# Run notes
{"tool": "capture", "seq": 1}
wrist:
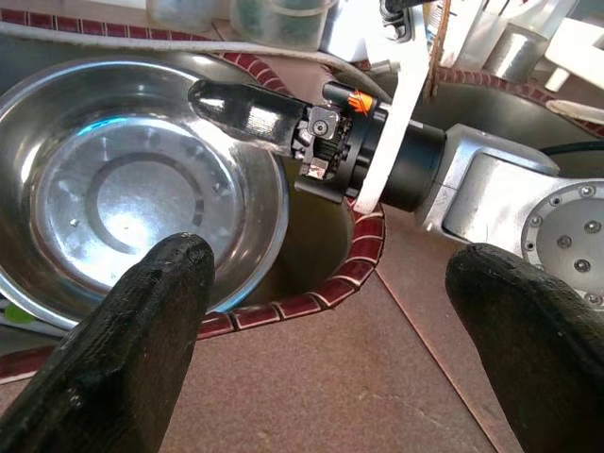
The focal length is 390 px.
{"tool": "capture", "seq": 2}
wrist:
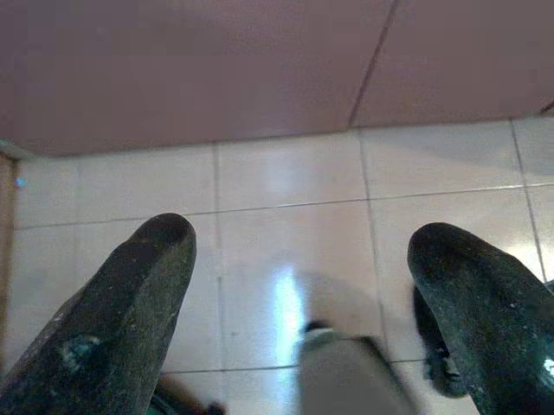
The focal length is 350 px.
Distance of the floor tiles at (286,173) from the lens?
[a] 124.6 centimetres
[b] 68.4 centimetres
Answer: b
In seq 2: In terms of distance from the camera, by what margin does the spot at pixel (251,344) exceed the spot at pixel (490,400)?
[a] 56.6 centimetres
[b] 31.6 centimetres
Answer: a
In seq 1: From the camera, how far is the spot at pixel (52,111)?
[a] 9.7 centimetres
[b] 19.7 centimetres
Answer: b
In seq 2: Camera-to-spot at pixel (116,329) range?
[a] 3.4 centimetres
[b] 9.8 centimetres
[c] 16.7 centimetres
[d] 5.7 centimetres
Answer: d
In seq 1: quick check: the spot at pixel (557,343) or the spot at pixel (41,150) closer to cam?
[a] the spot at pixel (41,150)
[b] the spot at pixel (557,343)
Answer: b
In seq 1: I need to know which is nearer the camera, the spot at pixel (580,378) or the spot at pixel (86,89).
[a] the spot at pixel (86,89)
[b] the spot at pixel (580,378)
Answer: b
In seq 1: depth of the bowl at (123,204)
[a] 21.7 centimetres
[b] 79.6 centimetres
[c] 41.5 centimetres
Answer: a
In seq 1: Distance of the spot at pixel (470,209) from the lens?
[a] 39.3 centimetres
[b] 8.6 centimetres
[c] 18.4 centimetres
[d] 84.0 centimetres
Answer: c
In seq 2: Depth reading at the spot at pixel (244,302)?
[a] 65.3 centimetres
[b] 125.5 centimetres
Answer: a
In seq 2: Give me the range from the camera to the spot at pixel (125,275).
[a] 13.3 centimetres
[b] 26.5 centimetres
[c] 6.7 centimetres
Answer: c
